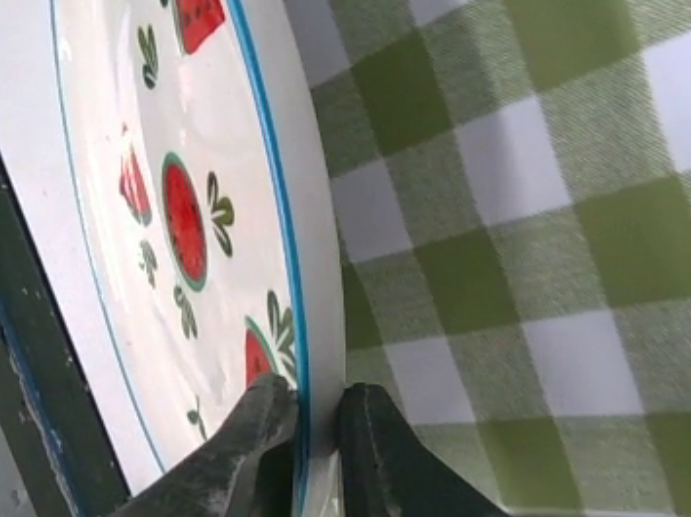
Input: In the actual world, the spot at 498,205 is how far from the spot at 660,352? Give it in centimeters. No need to be exact. Number only.
Output: 5
Input: Verify: the spot at 73,305 has smaller depth from the camera than the spot at 498,205.
Output: no
Input: Where along the depth axis is the spot at 184,192, counting from the camera? Give it in centimeters. No need to be exact. Number only.
Output: 23
Input: What distance is the spot at 582,416 from the camera at? Give it in centimeters. No need to be exact. Number only.
Output: 18
